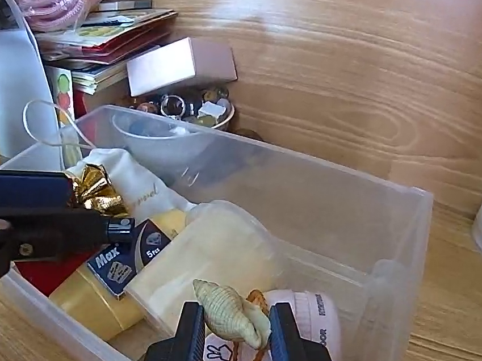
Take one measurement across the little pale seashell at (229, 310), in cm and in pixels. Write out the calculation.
Actual span ≈ 1.6 cm
Edges: (213, 332), (241, 297)
Apparent span = sqrt((241 - 213)^2 + (332 - 297)^2) = 45 px
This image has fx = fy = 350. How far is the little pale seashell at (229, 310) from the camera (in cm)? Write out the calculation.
Distance = focal length * actual span / apparent span = 350 * 1.6 / 45 = 12.4 cm
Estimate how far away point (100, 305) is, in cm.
17.6
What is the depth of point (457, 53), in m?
0.210
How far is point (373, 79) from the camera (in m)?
0.260
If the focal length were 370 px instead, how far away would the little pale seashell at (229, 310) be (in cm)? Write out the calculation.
Distance = focal length * actual span / apparent span = 370 * 1.6 / 45 = 13.2 cm
